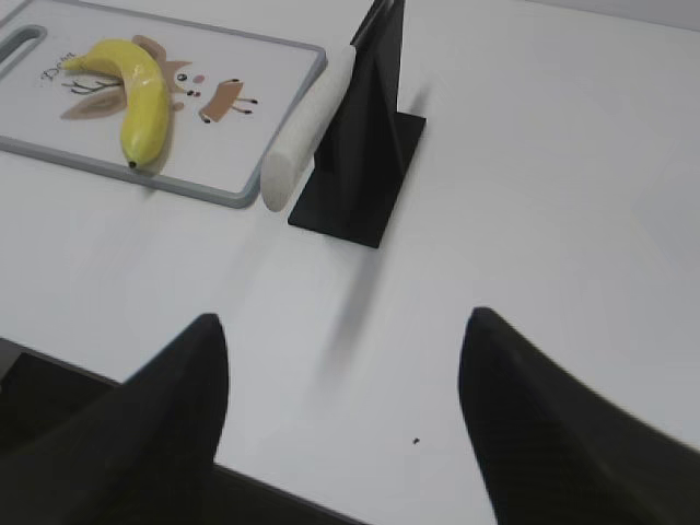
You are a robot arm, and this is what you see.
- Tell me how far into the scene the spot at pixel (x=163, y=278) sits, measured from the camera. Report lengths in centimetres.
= 40.9
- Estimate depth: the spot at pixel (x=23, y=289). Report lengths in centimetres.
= 40.4
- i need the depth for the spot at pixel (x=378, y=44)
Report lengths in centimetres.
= 37.5
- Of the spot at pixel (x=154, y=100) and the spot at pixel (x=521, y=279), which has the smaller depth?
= spot at pixel (x=521, y=279)
